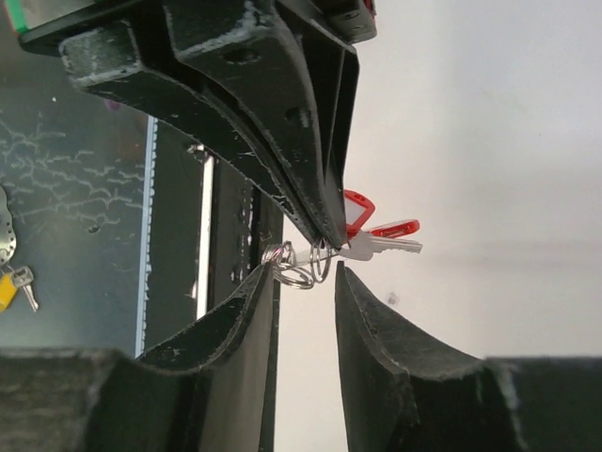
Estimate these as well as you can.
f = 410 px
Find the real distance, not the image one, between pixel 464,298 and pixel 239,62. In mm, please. The distance is about 436 millimeters.
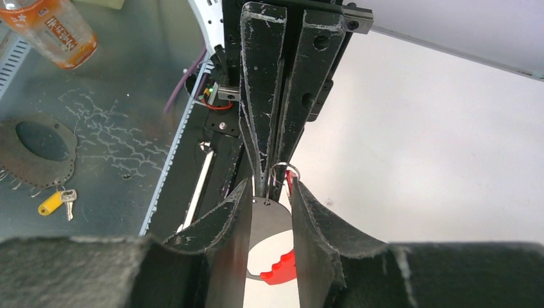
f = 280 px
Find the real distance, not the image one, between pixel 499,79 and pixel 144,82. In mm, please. The distance is about 811 millimeters.
